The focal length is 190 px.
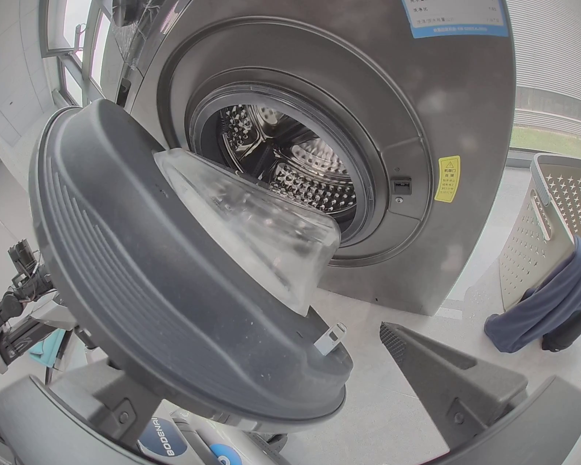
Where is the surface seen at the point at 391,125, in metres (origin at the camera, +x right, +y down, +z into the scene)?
(0.085, -0.089, 0.135)

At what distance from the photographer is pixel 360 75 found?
113mm

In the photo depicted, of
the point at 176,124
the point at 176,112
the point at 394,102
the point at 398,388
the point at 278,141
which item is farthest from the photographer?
the point at 278,141

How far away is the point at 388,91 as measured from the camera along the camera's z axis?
0.113 m

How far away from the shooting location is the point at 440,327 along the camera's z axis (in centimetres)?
41.1

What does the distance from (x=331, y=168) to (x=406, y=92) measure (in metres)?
0.436

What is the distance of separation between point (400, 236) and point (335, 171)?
0.332 m

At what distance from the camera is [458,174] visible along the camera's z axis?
13.1cm

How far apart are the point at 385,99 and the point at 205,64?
182 millimetres

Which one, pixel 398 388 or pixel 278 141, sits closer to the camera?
pixel 398 388

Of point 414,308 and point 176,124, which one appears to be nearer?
point 176,124

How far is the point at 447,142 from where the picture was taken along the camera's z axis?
0.117 meters

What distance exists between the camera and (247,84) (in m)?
0.160

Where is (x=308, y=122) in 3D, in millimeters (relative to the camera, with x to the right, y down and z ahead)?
(19, -109, 172)

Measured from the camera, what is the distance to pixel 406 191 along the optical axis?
0.184 meters

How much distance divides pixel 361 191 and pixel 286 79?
14.5cm

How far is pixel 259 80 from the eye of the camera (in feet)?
0.500
